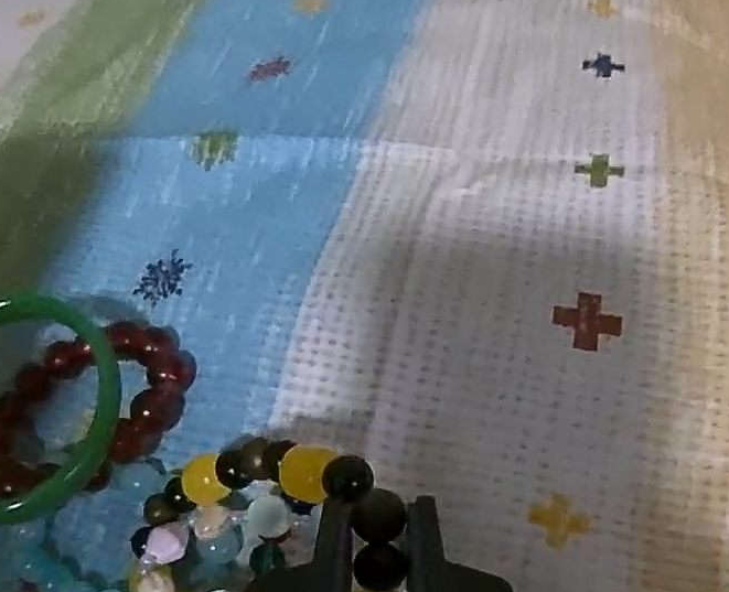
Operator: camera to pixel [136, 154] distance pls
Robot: 10.6 inches.
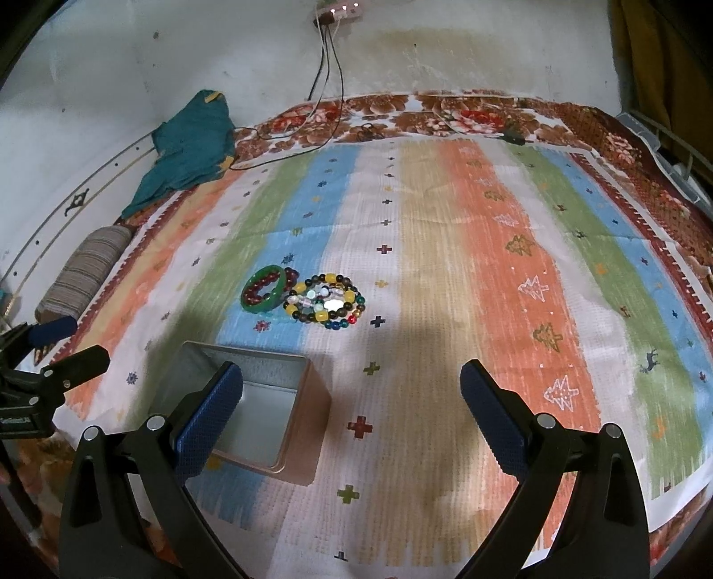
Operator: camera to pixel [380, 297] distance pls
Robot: 12.2 inches.
